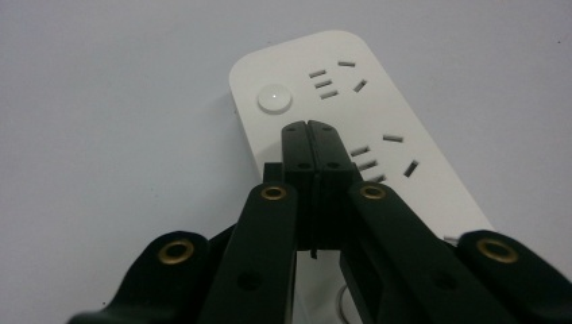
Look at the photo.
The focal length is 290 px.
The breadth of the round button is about 14 mm.
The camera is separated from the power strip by 122 mm.
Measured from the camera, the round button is 126 mm away.
